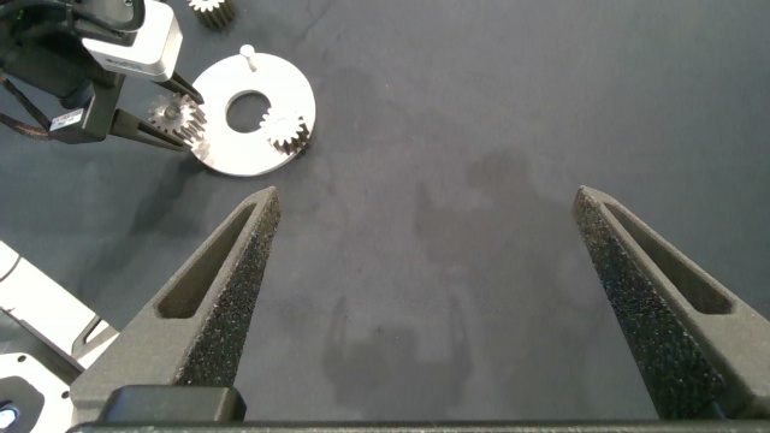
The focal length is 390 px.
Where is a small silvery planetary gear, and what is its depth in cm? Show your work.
Position in the image: (282, 124)
Edge pixels: (273, 110), (298, 151)
Size in pixels = sqrt((298 - 273)^2 + (151 - 110)^2) = 48 px
True size: about 5.1 cm
Distance = focal length * true size / size in pixels = 390 * 5.1 / 48 = 41.4 cm
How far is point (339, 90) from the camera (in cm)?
41.5
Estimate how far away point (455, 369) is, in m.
0.349
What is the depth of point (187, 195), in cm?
38.8
